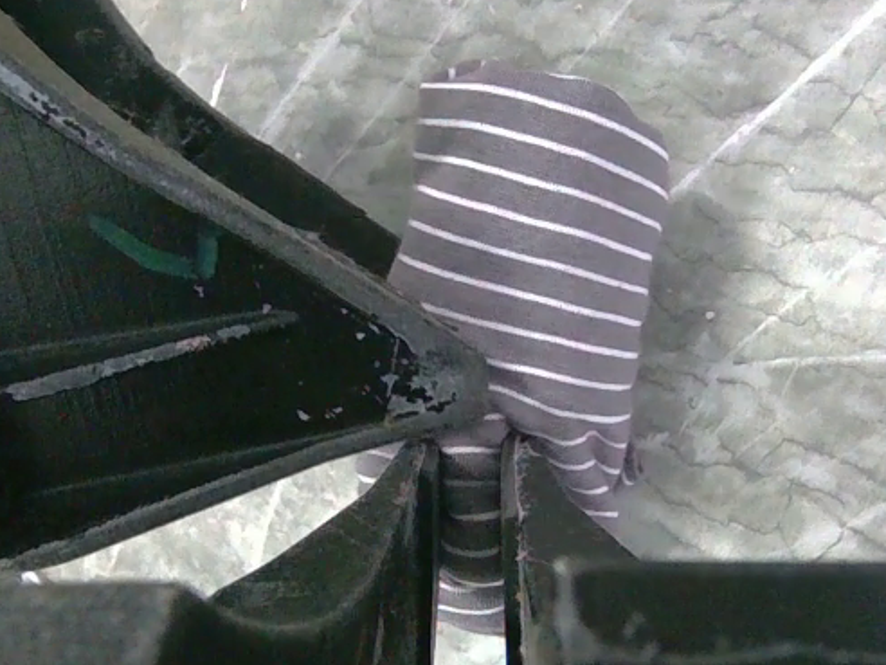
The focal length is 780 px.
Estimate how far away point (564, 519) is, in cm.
10.0
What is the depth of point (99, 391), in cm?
11.1
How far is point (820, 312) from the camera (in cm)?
15.1
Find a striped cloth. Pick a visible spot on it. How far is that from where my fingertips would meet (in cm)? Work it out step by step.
Where the fingertips would meet: at (482, 453), depth ≈ 14.9 cm
Striped cloth: at (533, 233), depth ≈ 13.2 cm
Forward = object depth - fingertip depth = 13.2 - 14.9 = -1.7 cm
Right of the fingertips ≈ 0.9 cm
Down from the fingertips ≈ -3.9 cm
Distance = sqrt(forward^2 + right^2 + down^2) = sqrt((-1.7)^2 + 0.9^2 + (-3.9)^2) = 4.3 cm
